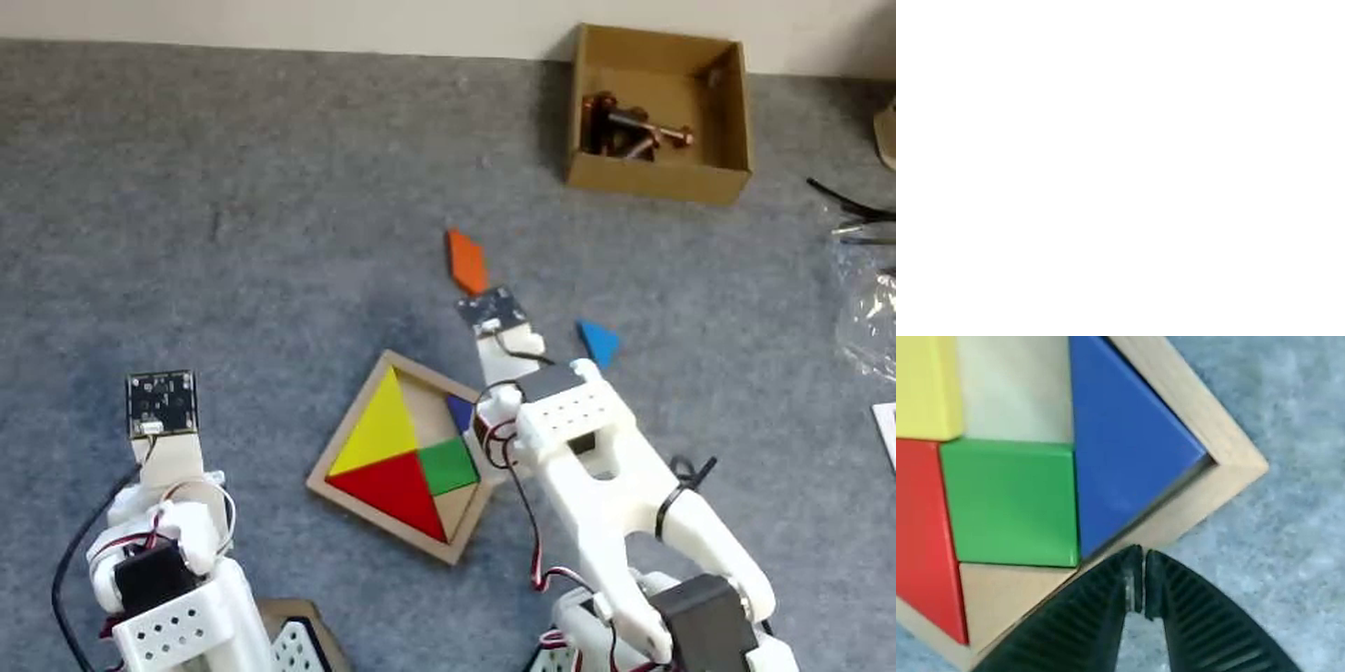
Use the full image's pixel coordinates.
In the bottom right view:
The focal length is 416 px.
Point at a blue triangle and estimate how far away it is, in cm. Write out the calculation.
Location: (1126, 444)
Edge pixels: (1074, 436), (1187, 430)
Size in the image = √((1187 − 1074)² + (436 − 430)²) = 113 px
Physical size ≈ 2.9 cm
Depth = focal length × physical size / size in the image = 416 × 2.9 / 113 = 10.7 cm
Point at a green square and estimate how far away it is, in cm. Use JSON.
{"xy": [1010, 501], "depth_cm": 11.4}
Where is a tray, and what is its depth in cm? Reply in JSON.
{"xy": [1164, 374], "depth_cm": 10.3}
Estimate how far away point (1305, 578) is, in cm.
13.2
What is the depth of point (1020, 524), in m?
0.12
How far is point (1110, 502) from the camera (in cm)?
11.4
